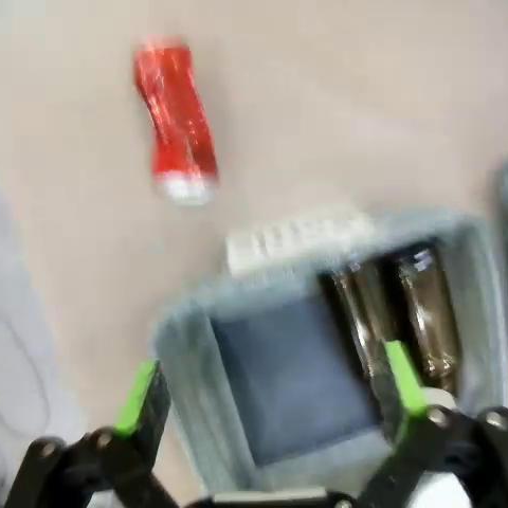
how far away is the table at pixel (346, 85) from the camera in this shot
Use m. 0.327
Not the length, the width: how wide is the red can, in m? 0.047
